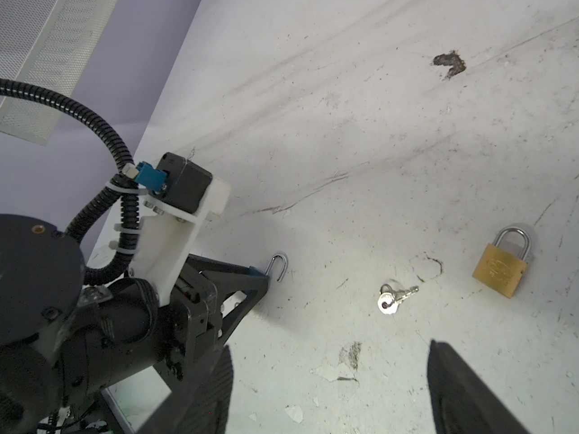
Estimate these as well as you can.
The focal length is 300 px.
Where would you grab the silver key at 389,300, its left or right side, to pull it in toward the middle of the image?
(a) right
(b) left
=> (b) left
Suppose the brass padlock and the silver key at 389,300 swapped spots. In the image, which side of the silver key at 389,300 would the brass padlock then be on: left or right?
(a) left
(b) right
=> (a) left
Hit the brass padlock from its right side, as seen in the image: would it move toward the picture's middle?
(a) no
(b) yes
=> (b) yes
